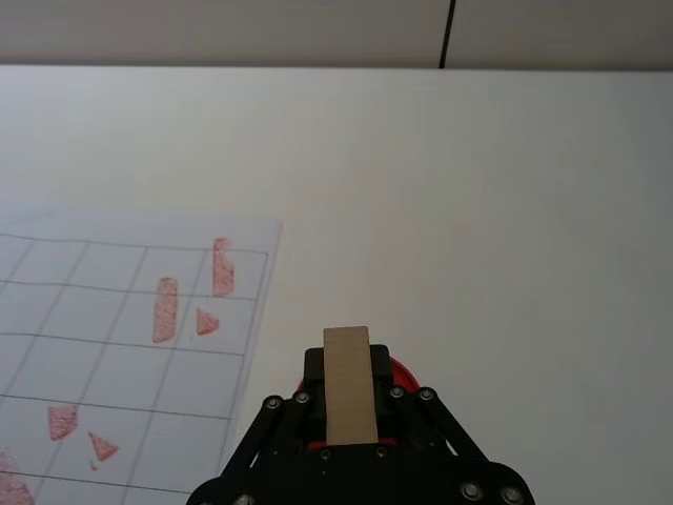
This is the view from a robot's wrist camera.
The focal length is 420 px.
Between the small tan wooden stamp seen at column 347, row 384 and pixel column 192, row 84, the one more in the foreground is the small tan wooden stamp seen at column 347, row 384.
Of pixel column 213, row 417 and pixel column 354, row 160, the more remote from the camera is pixel column 354, row 160.
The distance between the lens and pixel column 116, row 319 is 9.6 in.
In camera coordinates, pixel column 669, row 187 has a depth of 11.2 in.
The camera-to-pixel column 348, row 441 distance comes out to 5.8 in.
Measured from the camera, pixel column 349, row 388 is 6.2 in away.
